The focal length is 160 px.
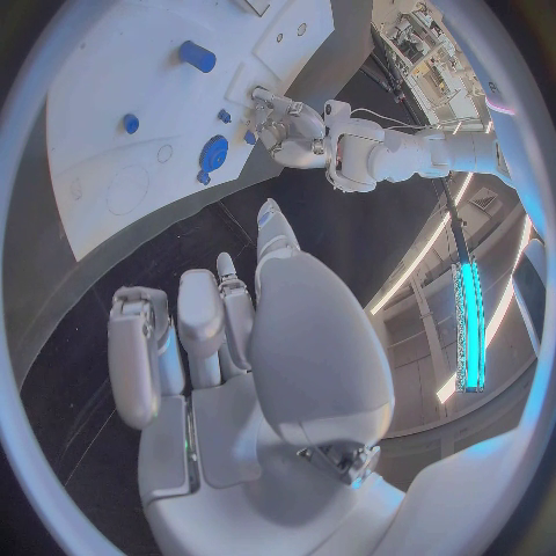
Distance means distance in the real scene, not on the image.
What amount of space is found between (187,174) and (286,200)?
2.687ft

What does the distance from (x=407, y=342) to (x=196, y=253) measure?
10.334ft

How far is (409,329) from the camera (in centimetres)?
207.5

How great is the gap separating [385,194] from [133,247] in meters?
1.32

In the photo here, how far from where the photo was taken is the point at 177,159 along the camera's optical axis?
0.597 ft

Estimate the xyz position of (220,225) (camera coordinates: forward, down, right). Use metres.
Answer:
(0.762, -0.217, -0.266)

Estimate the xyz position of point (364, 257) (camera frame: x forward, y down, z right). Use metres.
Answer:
(1.066, -0.122, 0.699)

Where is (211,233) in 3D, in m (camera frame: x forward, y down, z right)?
(0.728, -0.176, -0.301)

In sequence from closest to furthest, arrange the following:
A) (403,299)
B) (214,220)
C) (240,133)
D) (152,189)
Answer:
1. (152,189)
2. (240,133)
3. (214,220)
4. (403,299)

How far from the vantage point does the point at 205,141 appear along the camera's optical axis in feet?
0.68

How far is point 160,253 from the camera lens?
614 millimetres

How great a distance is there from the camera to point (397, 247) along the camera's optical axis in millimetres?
1014

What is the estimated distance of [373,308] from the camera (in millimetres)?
2060

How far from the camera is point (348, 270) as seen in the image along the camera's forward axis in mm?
1107

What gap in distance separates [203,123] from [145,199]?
0.12 m

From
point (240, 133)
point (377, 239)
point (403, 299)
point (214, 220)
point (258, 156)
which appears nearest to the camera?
point (240, 133)

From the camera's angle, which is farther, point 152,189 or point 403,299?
point 403,299

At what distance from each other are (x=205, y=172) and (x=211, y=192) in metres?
0.10

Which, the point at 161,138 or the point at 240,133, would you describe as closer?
the point at 161,138

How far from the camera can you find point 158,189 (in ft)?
0.61

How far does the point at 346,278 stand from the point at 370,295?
11.05 inches

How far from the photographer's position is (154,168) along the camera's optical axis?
0.510 ft

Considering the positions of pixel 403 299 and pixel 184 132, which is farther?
pixel 403 299
